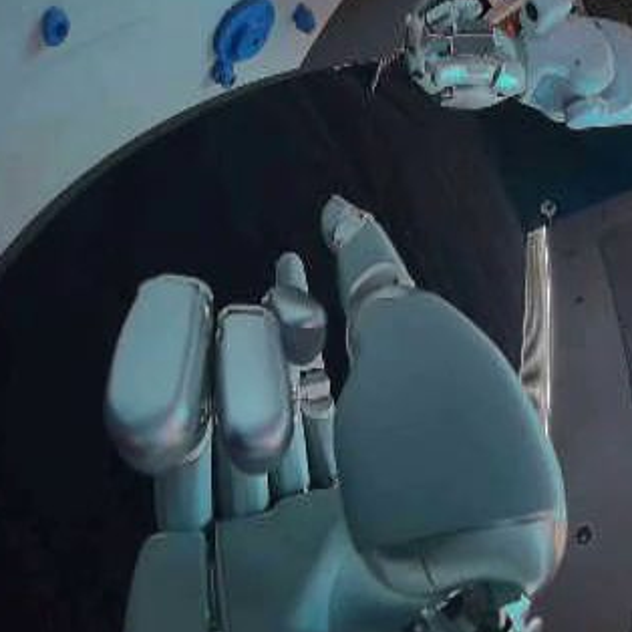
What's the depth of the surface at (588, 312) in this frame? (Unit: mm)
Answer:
1308
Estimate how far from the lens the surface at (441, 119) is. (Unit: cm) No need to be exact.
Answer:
136
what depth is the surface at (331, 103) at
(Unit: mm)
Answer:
854
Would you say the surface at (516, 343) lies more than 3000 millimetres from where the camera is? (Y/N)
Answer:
N
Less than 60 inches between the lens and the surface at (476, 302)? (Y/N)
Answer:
Y
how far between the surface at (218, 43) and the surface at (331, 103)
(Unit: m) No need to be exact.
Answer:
0.80
